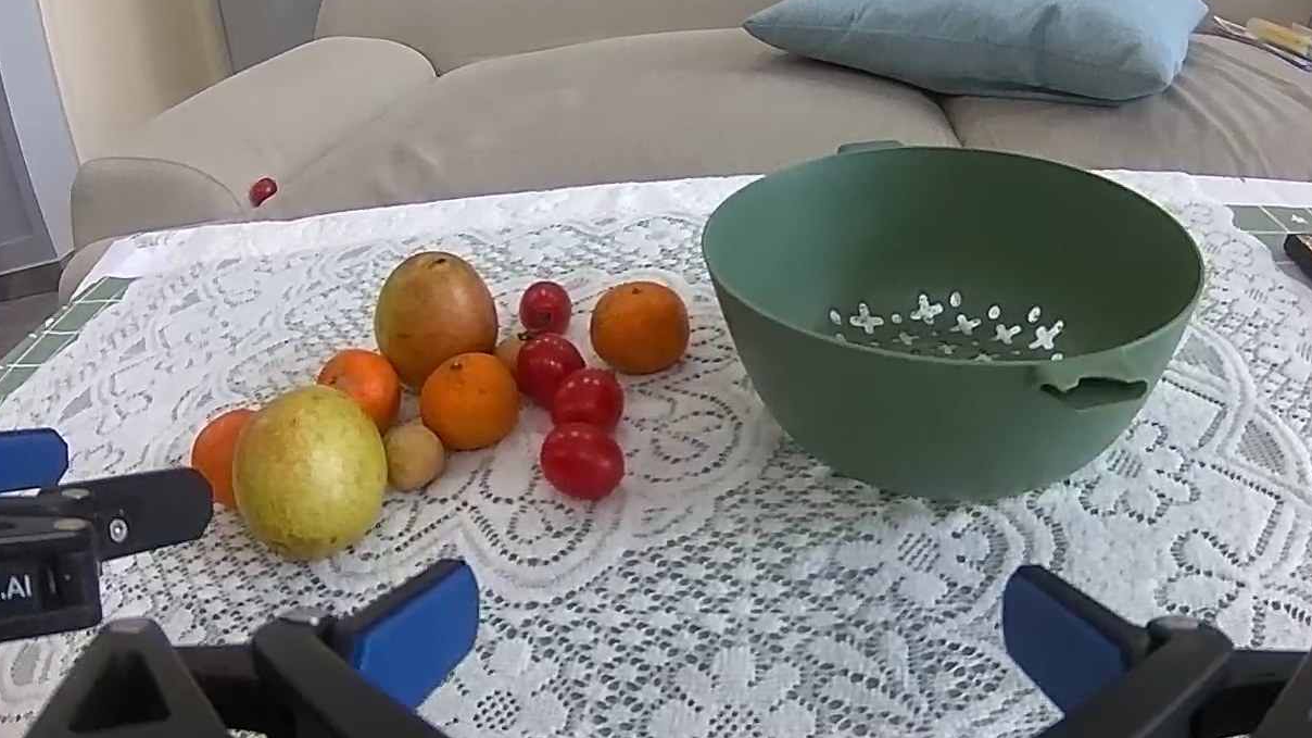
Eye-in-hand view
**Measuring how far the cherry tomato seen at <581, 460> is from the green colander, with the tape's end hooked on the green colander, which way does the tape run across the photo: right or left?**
Left.

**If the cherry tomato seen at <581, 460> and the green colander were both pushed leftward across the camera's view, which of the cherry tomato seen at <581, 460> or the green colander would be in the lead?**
The cherry tomato.

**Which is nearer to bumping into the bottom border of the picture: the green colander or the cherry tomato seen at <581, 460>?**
The cherry tomato.

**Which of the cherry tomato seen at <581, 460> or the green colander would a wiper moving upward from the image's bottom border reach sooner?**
The cherry tomato.

